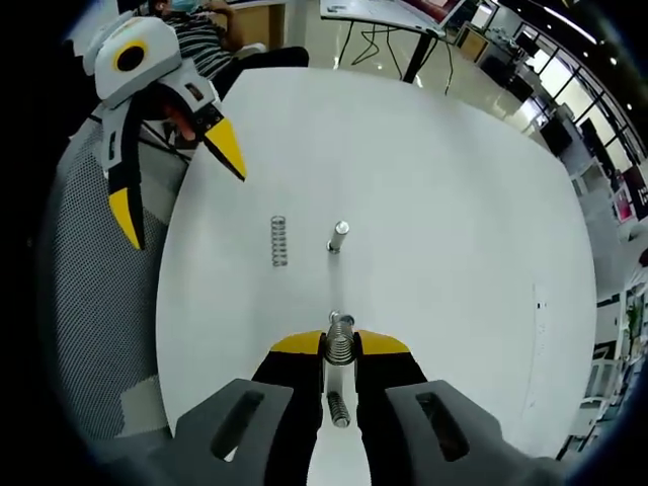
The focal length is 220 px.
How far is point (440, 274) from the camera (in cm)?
23.4
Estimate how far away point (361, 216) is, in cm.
24.7
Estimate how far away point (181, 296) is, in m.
0.193
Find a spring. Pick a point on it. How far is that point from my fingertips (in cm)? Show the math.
Where the fingertips would meet: at (338, 338), depth ≈ 12.5 cm
Spring: at (277, 222), depth ≈ 23.2 cm
Forward = object depth − fingertip depth = 23.2 − 12.5 = 10.7 cm
Right of the fingertips ≈ -6.4 cm
Down from the fingertips ≈ -8.2 cm
Total distance = √(forward² + right² + down²) = √(10.7² + (-6.4)² + (-8.2)²) = 14.9 cm
